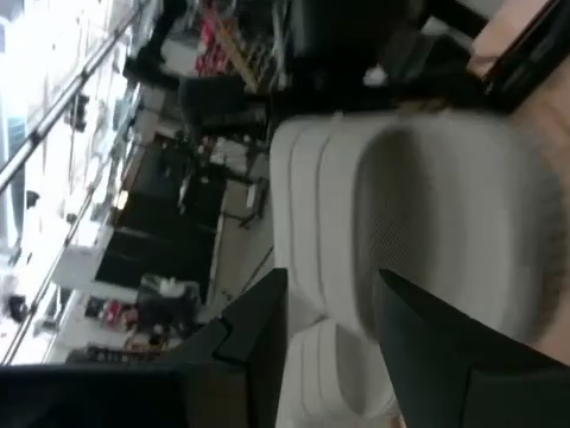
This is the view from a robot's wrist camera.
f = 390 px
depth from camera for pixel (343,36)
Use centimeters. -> 22.1 centimeters, roughly.
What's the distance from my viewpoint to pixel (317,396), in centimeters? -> Looks like 34.0 centimeters.
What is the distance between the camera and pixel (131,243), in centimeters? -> Roughly 449.9 centimeters.
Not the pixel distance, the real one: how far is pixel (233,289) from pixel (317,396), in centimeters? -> Around 417.1 centimeters, point to point.
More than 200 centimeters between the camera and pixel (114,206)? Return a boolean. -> True
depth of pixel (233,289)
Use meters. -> I'd say 4.405 meters.
